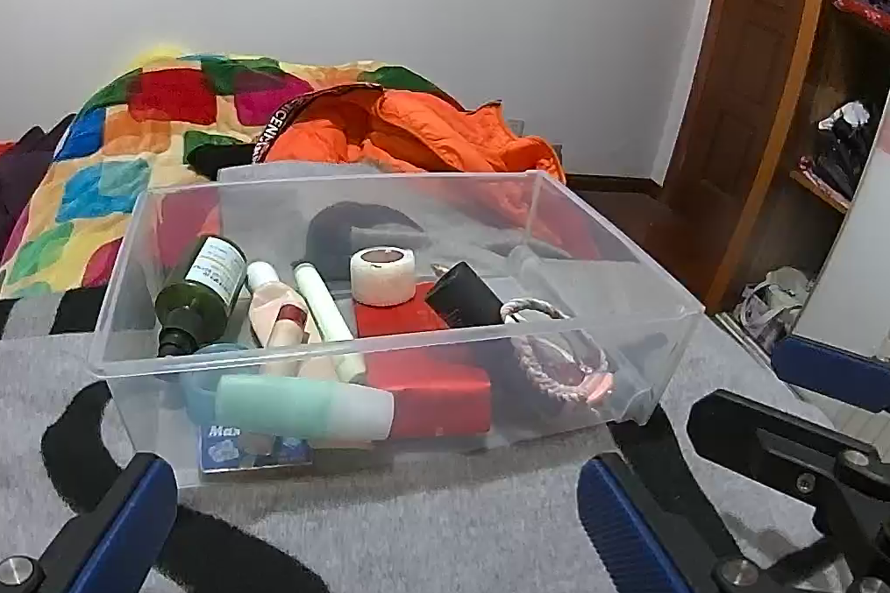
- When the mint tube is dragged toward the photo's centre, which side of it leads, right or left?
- right
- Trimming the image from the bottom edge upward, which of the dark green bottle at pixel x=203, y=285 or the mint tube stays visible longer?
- the dark green bottle
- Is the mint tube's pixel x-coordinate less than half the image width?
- yes
